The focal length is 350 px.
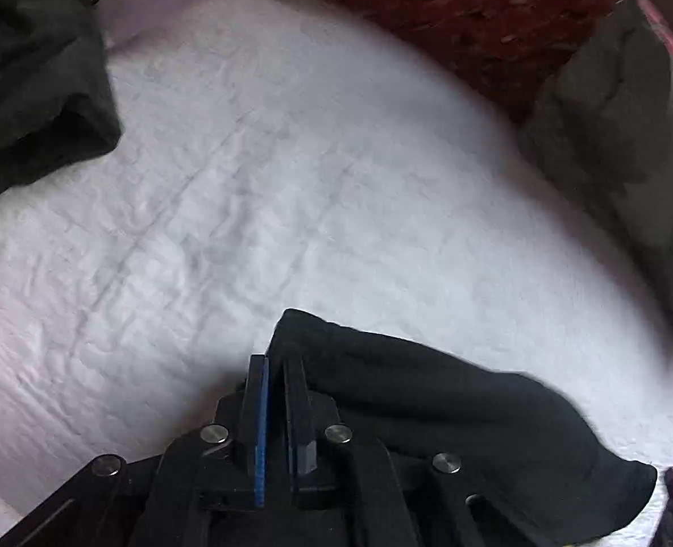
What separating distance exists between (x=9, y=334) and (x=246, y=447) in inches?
6.43

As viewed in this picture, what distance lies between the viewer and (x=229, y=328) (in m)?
0.17

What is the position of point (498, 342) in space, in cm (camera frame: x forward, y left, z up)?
(22.6, -11.5, -4.7)

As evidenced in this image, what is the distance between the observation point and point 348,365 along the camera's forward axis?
0.516 feet

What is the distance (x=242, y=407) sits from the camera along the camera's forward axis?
0.285ft

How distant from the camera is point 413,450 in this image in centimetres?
15.6

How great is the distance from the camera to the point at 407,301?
0.21 m

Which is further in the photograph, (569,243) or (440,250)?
(569,243)

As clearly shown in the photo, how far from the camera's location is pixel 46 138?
148 mm

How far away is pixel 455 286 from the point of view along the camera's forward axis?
8.98 inches

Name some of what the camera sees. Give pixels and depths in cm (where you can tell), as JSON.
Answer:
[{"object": "black pants", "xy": [432, 413], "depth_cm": 16.2}, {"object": "white quilt", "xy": [291, 185], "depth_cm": 21.2}, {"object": "grey-green pillow", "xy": [643, 156]}]

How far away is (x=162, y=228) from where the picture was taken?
0.17m

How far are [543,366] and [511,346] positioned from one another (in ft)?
0.14

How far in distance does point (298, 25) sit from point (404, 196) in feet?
0.70

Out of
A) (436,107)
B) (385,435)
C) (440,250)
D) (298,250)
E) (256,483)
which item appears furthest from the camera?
(436,107)

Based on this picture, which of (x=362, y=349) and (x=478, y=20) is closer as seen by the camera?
(x=362, y=349)

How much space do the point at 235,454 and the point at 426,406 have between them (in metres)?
0.12

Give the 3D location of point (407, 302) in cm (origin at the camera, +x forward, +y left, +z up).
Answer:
(21.0, -4.4, -1.7)
